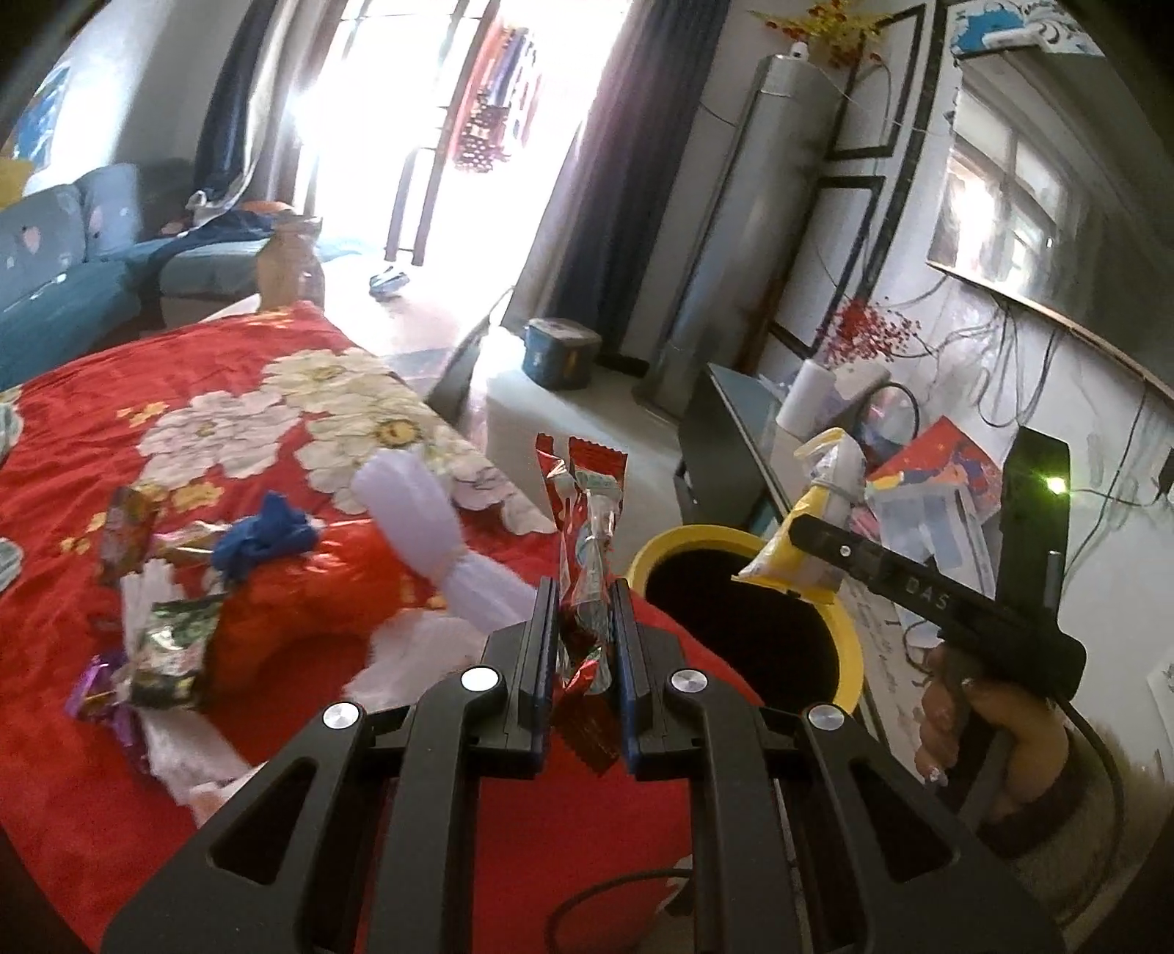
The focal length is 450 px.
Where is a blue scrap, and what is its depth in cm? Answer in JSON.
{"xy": [272, 544], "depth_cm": 19.4}
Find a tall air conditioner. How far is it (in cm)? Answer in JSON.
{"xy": [734, 235], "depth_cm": 156.7}
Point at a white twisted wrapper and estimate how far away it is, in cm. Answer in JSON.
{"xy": [434, 529], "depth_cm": 22.7}
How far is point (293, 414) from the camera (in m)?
0.35
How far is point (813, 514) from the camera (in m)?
0.23
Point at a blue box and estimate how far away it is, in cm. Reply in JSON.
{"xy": [562, 353], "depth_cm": 184.7}
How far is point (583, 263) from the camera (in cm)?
190.8
